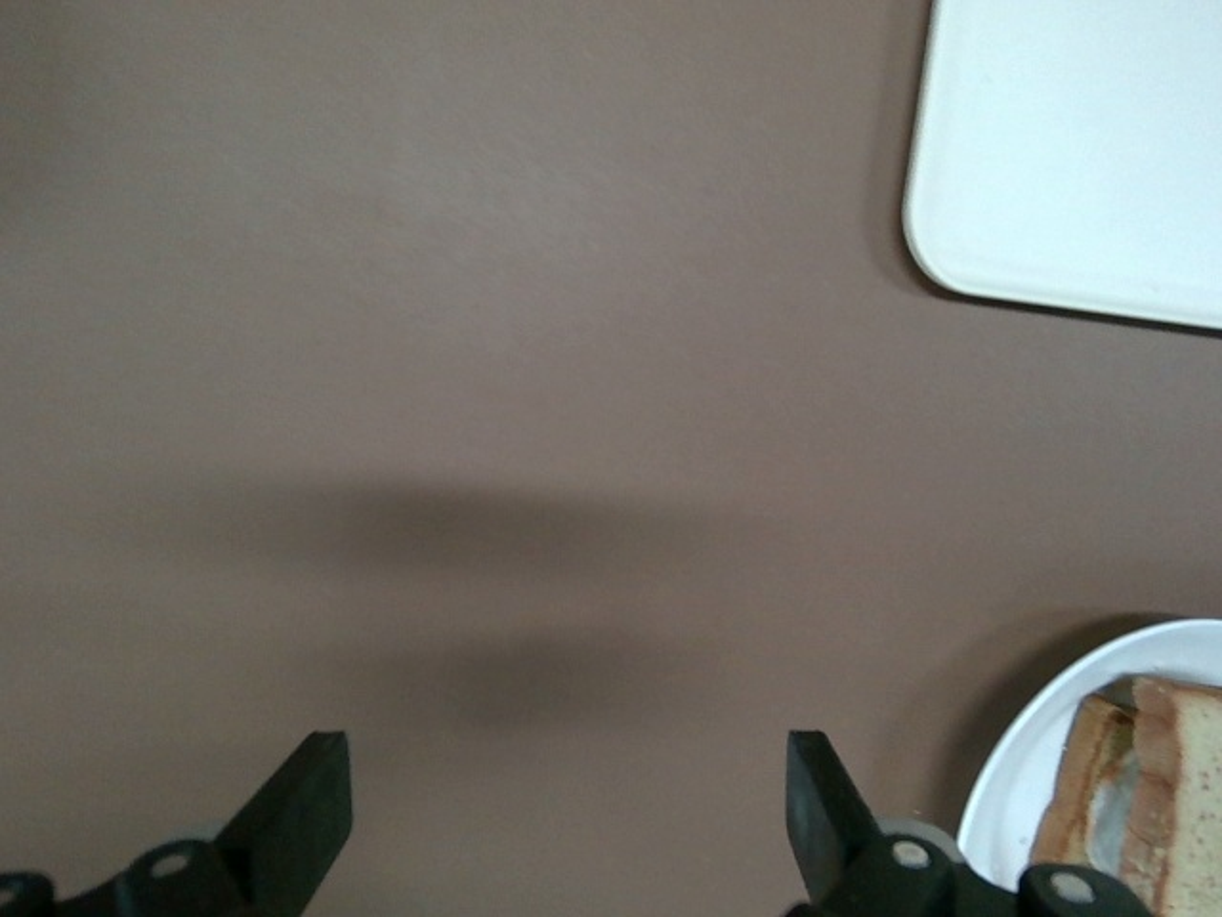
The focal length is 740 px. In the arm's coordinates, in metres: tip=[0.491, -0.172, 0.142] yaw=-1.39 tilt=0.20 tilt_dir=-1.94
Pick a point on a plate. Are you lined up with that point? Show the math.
Plate: at (1012, 793)
Spot straight below the gripper: (532, 553)
Gap right in the picture ≈ 0.227 m
Gap up in the picture ≈ -0.137 m
Picture right, in the arm's axes = (cos(yaw), sin(yaw)) = (cos(-1.39), sin(-1.39)) = (0.180, -0.984)
Picture up, in the arm's axes = (-sin(yaw), cos(yaw)) = (0.984, 0.180)
Move = gap right × picture right + gap up × picture up = 0.227 × (0.180, -0.984) + (-0.137) × (0.984, 0.180) = (-0.094, -0.248) m
New position = tip + move = (0.491, -0.172) + (-0.094, -0.248) = (0.397, -0.420) m
Distance to move = √((-0.094)² + (-0.248)²) = 0.265 m
Lined up (within 0.02 m)? 0.265 ≥ 0.02, so no
